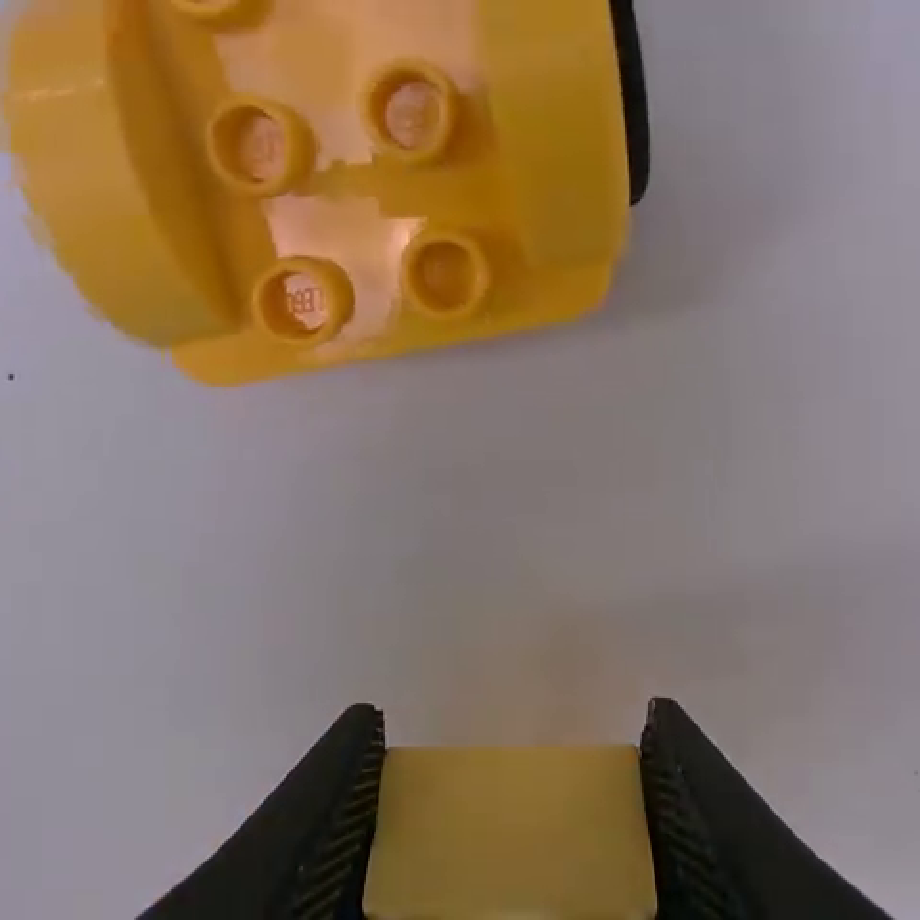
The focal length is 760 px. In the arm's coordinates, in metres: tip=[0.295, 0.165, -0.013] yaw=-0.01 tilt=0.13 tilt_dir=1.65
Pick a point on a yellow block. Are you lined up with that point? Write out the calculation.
Yellow block: pixel (512, 836)
Spot straight below the gripper: (510, 744)
Gap right in the image ≈ 0.000 m
Gap up in the image ≈ -0.001 m
Image right, in the arm's axes = (cos(yaw), sin(yaw)) = (cos(-0.01), sin(-0.01)) = (1.000, -0.010)
Image up, in the arm's axes = (-sin(yaw), cos(yaw)) = (0.010, 1.000)
Move = gap right * image right + gap up * image up = 0.000 * (1.000, -0.010) + (-0.001) * (0.010, 1.000) = (0.000, -0.001) m
Target = tip + move = (0.295, 0.165) + (0.000, -0.001) = (0.295, 0.164) m
Length of the move = sqrt(0.000^2 + (-0.001)^2) = 0.001 m
Lined up (within 0.02 m)? 0.001 < 0.02, so yes
